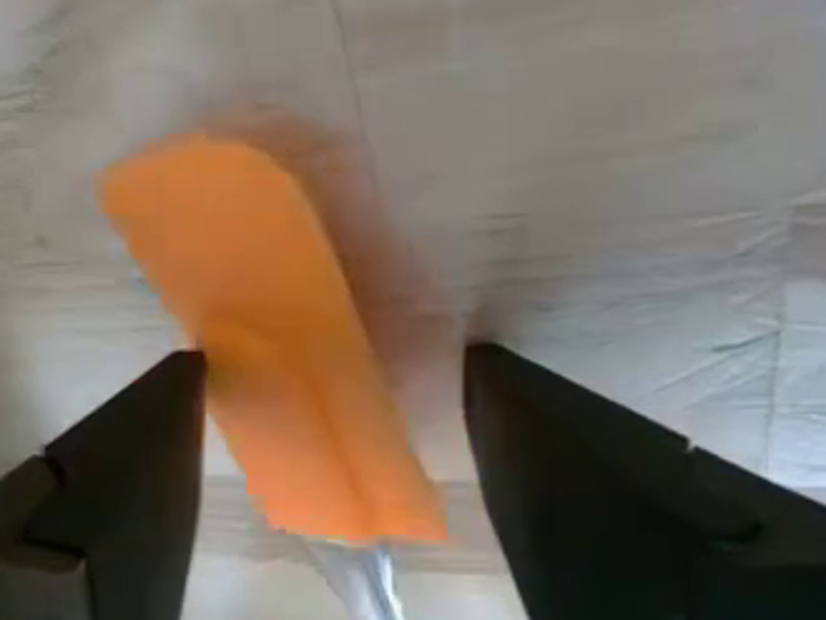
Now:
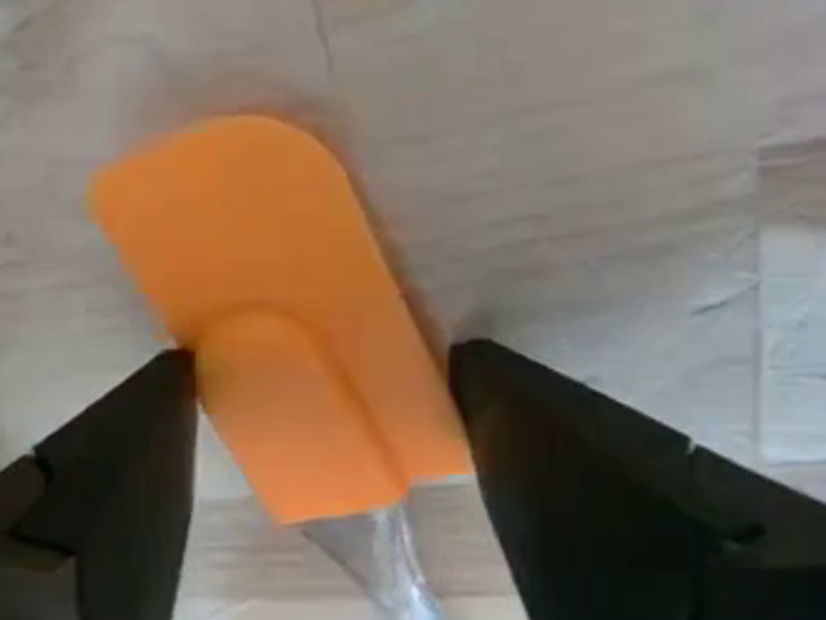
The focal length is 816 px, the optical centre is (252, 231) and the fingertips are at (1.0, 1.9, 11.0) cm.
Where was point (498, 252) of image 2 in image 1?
[516, 284]
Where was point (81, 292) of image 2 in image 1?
[110, 292]
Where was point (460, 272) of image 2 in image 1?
[479, 298]
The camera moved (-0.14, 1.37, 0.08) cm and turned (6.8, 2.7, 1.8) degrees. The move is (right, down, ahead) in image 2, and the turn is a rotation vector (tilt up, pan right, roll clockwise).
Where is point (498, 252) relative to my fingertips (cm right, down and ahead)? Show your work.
Same point in image 1: (516, 284)
Lens distortion: small
With the camera's turn undone = (516, 284) rotated by (-6.8, -2.7, -1.8) degrees = (481, 373)
Shift in y = 373 − 252 = 121 px
Pixels from centre = 373 − 231 = 142 px
Depth = (focal length × move down − pixels from centre × move ahead) ÷ shift = (816 × 1.37 − 142 × 0.08) ÷ 121 = (1117.92 − 11.36) ÷ 121 = 1106.56 ÷ 121 = 9.1 cm
Right of the camera = (x − centre x) × depth ÷ focal length = (498 − 252) × 9.1 ÷ 816 = 2.7 cm
Down from the camera = (y − centre y) × depth ÷ focal length = (252 − 231) × 9.1 ÷ 816 = 0.2 cm
Offset = (right, down, depth) − fingertips = (2.7, 0.2, 9.1) − (1.0, 1.9, 11.0) = (1.7, -1.7, -1.9) cm
If I closed now, would that point be between the fingertips? no
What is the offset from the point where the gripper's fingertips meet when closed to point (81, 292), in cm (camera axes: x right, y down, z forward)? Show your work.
Same point in image 1: (110, 292)
Lens distortion: small
With the camera's turn undone = (110, 292) rotated by (-6.8, -2.7, -1.8) degrees = (71, 397)
Shift in y = 397 − 292 = 105 px
Pixels from centre = 397 − 231 = 166 px
Depth = (focal length × move down − pixels from centre × move ahead) ÷ shift = (816 × 1.37 − 166 × 0.08) ÷ 105 = (1117.92 − 13.28) ÷ 105 = 1104.64 ÷ 105 = 10.5 cm
Right of the camera = (x − centre x) × depth ÷ focal length = (81 − 252) × 10.5 ÷ 816 = -2.2 cm
Down from the camera = (y − centre y) × depth ÷ focal length = (292 − 231) × 10.5 ÷ 816 = 0.8 cm
Offset = (right, down, depth) − fingertips = (-2.2, 0.8, 10.5) − (1.0, 1.9, 11.0) = (-3.2, -1.1, -0.5) cm
If I closed now, would that point be between the fingertips? maybe
